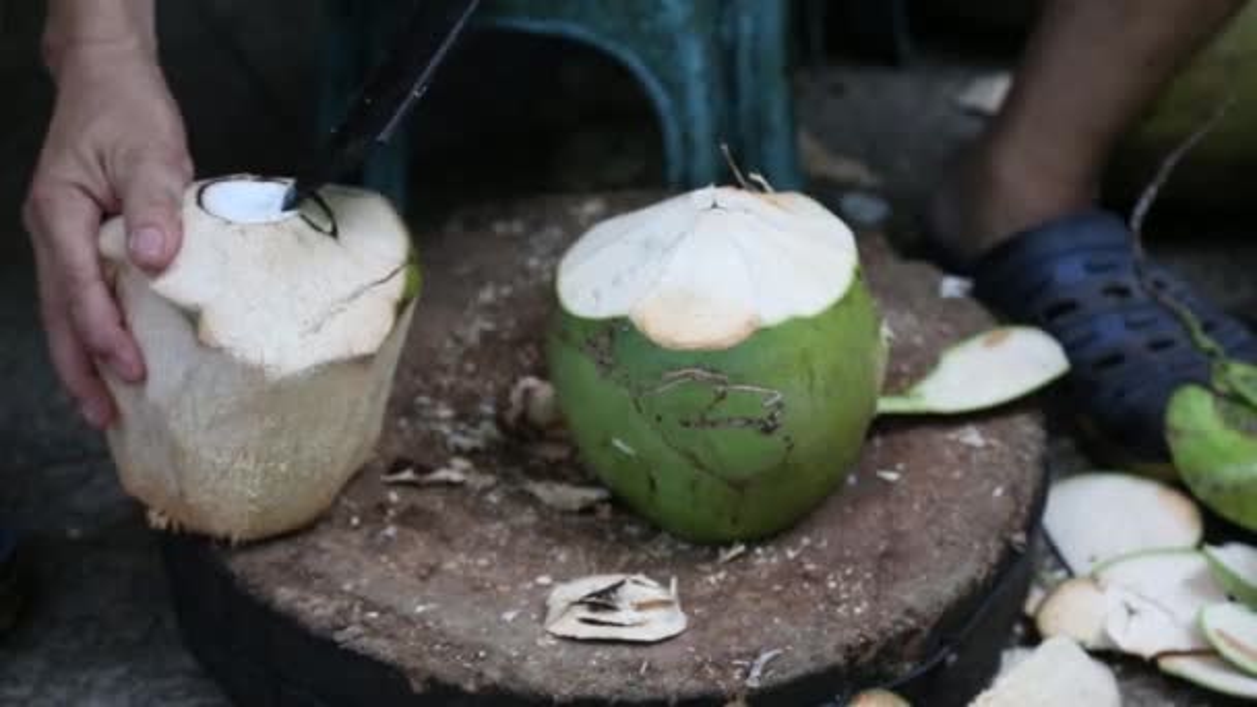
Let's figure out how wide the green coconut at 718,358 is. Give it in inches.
6.0 inches.
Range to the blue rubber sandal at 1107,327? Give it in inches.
51.0 inches.
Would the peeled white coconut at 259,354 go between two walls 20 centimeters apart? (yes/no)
Yes.
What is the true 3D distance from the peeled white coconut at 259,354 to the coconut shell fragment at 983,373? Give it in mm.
376 millimeters.
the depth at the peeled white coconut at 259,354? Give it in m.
1.001 meters.
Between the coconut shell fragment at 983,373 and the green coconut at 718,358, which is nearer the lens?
The green coconut.
